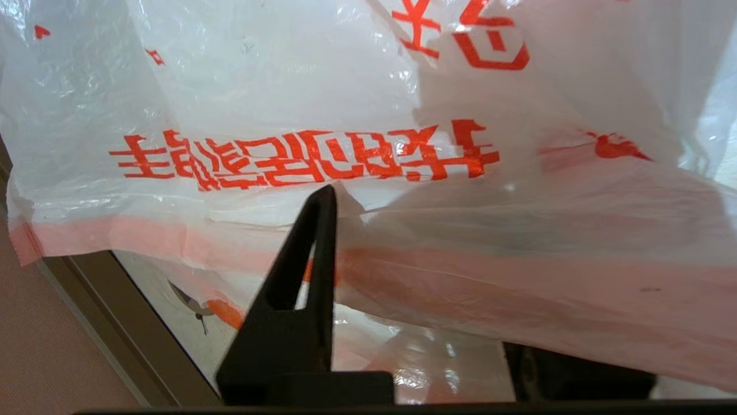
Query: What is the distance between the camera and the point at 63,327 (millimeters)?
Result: 277 millimeters.
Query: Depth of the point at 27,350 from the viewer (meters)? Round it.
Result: The point at 27,350 sits about 0.26 meters away.
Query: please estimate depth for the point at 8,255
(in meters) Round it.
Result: About 0.28 meters from the camera.
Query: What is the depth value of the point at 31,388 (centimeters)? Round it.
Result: It's about 25 centimeters away.
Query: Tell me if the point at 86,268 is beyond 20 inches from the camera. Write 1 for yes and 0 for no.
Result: 0
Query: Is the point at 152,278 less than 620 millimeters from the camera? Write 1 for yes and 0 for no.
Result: 1
